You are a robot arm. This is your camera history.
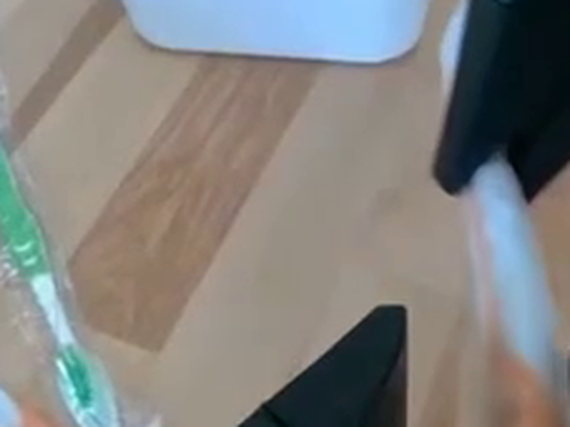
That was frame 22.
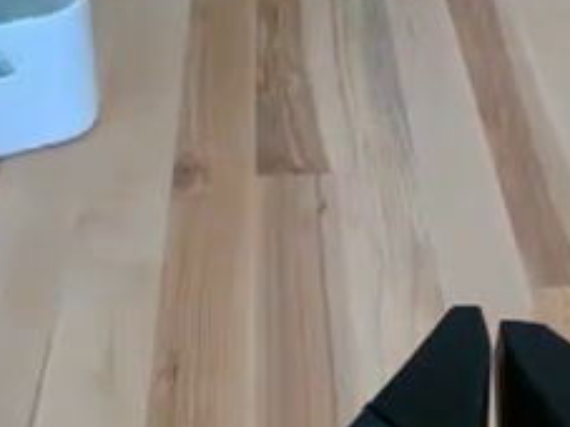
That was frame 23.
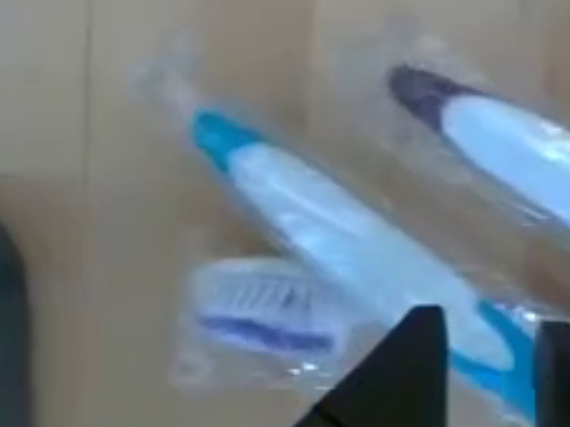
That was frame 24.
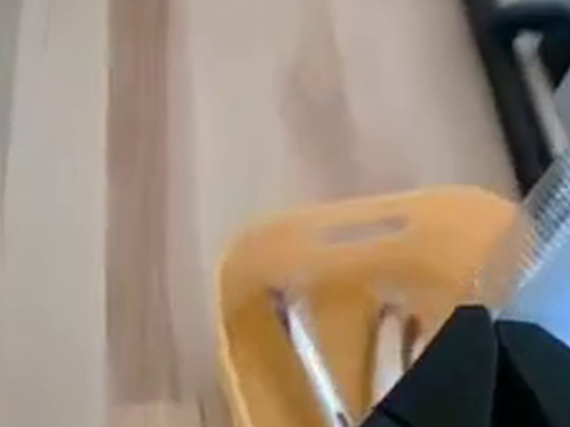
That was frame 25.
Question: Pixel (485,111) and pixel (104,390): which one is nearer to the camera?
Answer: Pixel (104,390)

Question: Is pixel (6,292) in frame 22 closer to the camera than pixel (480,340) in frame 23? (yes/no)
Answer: No

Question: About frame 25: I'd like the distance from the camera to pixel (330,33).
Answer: 19.7 inches

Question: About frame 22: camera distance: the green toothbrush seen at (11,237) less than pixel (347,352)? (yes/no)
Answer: No

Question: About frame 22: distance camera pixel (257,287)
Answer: 11.3 inches

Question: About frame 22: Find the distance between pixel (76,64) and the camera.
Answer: 13.7 inches

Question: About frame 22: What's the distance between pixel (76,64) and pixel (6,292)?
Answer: 4.1 inches

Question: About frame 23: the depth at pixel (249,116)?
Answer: 18.8 inches

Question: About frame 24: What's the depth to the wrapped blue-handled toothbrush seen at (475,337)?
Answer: 5.4 inches

